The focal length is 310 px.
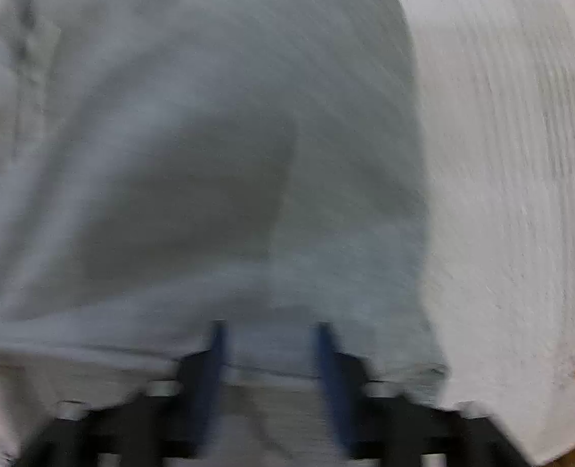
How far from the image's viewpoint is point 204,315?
122mm

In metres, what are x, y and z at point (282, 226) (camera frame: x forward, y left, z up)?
(0.124, 0.002, 0.003)

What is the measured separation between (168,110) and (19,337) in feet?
0.475

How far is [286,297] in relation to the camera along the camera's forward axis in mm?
125

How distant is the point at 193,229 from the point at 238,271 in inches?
0.95

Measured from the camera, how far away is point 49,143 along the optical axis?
11.2cm

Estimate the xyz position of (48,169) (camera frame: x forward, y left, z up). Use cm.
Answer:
(11.3, 10.9, 3.3)

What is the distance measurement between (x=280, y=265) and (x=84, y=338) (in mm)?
99

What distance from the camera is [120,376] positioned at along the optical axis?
121 mm

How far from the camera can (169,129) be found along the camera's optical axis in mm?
111

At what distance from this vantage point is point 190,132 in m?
0.112

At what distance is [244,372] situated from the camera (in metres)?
0.121

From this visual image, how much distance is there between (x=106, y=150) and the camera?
111mm

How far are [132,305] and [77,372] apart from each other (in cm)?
5.4

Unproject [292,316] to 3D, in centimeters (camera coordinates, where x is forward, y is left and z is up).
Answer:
(12.4, -0.2, -3.4)

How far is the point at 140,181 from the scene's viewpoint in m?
0.112

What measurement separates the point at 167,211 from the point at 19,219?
0.085 meters

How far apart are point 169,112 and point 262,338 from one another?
9.8 centimetres
